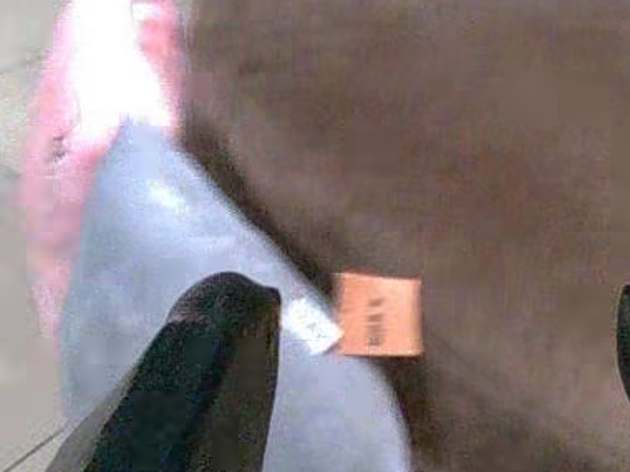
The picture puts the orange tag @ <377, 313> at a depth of 34.2 cm.
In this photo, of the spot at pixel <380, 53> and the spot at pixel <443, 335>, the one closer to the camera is the spot at pixel <443, 335>.
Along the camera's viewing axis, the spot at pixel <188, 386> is 6.9 cm out.
